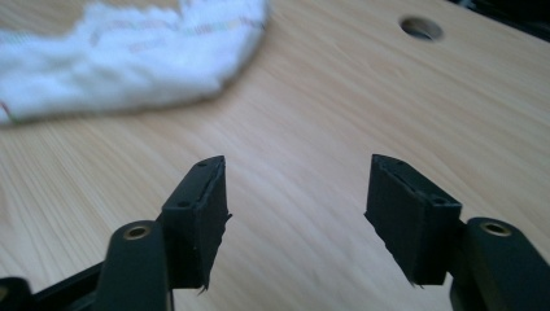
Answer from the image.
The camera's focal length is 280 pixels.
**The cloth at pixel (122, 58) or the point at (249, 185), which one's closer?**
point at (249, 185)

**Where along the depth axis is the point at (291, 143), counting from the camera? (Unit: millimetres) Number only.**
214

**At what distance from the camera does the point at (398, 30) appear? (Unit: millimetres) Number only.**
312

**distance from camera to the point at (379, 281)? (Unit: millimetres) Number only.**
163

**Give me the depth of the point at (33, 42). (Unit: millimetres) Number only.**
239

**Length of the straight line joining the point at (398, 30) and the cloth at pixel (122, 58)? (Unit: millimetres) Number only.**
281

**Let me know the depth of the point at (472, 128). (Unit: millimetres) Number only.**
235

